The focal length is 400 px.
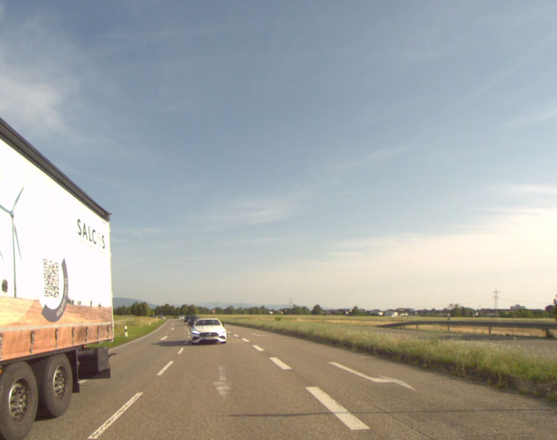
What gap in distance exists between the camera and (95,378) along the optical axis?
326 inches

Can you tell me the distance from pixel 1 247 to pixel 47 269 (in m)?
1.21

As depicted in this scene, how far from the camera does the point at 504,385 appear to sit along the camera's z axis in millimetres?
7806

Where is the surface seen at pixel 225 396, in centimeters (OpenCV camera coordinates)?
(-109, 354, 759)

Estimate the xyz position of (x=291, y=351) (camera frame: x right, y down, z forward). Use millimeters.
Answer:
(540, 5544, 16581)

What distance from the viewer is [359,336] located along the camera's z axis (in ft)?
59.3

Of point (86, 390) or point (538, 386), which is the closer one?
point (538, 386)

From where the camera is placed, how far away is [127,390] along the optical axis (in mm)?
8396

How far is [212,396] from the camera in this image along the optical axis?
24.9 feet

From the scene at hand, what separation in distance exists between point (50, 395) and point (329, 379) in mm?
6366

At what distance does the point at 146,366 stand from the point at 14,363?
8.92 m

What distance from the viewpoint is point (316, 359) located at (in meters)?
13.5

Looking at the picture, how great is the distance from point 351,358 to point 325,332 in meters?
8.39

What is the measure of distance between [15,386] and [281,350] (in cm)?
1368

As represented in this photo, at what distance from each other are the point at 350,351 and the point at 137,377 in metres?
8.81

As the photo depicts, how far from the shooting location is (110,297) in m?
8.77

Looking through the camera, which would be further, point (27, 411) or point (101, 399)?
point (101, 399)

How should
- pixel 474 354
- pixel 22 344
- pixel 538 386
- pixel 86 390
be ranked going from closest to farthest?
pixel 22 344
pixel 538 386
pixel 86 390
pixel 474 354

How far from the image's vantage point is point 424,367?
10696 millimetres

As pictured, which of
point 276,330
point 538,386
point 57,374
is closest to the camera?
point 57,374

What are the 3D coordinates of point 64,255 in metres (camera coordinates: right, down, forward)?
(-3.56, 0.55, 6.38)

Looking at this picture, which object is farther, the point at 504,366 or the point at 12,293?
the point at 504,366

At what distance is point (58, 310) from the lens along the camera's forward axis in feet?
19.1
